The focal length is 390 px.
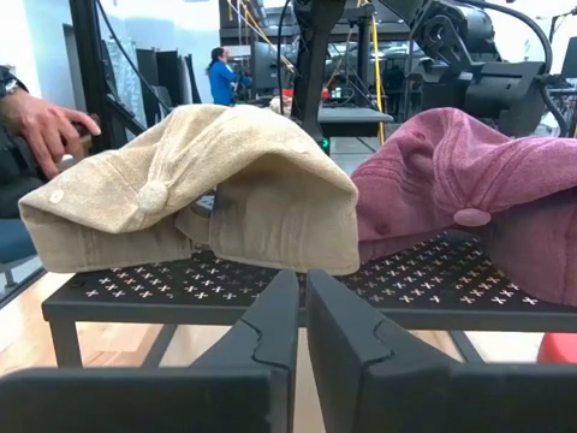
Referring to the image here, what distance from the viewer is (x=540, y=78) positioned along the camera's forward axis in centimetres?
41.1

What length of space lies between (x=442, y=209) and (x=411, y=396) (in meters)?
0.186

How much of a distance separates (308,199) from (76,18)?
0.624 metres

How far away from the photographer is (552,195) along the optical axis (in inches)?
7.70

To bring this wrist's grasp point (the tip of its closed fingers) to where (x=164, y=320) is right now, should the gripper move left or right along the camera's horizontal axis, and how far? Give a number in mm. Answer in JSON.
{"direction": "left", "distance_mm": 73}

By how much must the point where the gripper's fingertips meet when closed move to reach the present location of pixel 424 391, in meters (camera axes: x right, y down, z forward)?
(0.012, 0.002, -0.062)

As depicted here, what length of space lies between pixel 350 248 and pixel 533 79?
0.343 metres

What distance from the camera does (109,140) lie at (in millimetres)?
695

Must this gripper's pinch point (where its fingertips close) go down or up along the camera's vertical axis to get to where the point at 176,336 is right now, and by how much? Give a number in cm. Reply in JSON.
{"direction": "down", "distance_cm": 10.8}

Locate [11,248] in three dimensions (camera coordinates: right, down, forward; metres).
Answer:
(-1.035, 0.119, 1.385)

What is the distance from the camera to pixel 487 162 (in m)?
0.197

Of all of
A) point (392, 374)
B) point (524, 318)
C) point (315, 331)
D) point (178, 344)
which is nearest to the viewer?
point (392, 374)

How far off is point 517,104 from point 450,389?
1.476ft

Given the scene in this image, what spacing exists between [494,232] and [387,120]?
98.5 centimetres

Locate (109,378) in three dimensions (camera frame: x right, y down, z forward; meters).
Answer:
(-0.016, 0.014, 0.033)

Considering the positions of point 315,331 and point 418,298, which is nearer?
point 315,331

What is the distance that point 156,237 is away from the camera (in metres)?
0.248

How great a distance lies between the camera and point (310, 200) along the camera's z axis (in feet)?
0.642

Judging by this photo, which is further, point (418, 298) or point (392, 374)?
point (418, 298)

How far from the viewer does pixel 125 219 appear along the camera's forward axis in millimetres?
201

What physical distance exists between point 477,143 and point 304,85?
487mm

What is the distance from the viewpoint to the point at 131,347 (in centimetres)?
38.7

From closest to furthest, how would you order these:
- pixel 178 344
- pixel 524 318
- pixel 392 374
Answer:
pixel 392 374 < pixel 524 318 < pixel 178 344

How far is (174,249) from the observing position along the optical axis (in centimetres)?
25.5

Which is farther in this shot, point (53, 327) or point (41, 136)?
point (41, 136)

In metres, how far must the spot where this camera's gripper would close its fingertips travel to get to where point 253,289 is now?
0.122

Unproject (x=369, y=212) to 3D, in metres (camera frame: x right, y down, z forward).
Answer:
(0.047, -0.002, 0.230)
